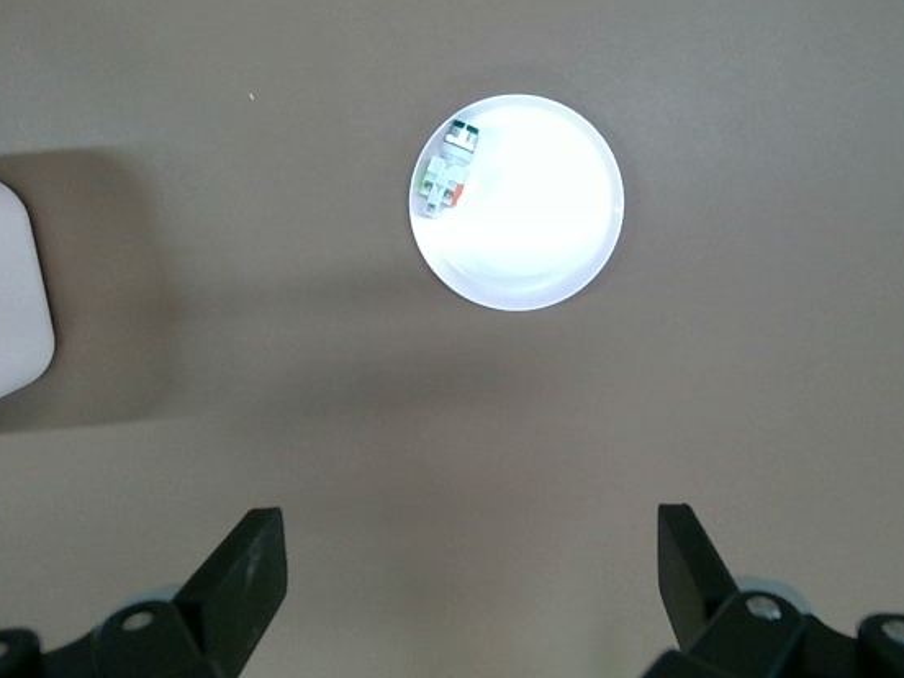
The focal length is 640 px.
how much do we shift the wrist sideways to center the fingers on the plate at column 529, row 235
I'd say 1.2 in to the right.

Tell me the along-axis distance from the gripper's tips to the plate.
16.1 in.

Identify whether the end effector should move up or down in the wrist image to point at the plate.
Camera frame says up.

